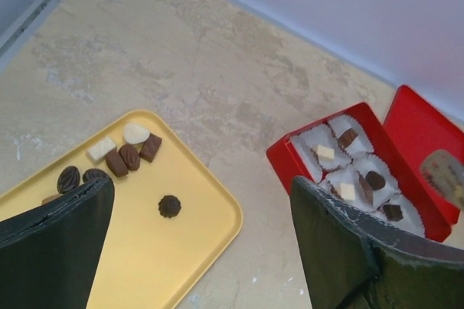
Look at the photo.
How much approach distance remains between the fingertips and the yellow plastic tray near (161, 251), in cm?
roughly 7.7 cm
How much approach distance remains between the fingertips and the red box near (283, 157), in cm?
roughly 21.3 cm
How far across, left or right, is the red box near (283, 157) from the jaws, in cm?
10.5 cm right
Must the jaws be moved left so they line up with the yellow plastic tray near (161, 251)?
yep
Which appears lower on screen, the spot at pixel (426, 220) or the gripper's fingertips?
the spot at pixel (426, 220)
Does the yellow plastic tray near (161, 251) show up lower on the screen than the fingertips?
yep
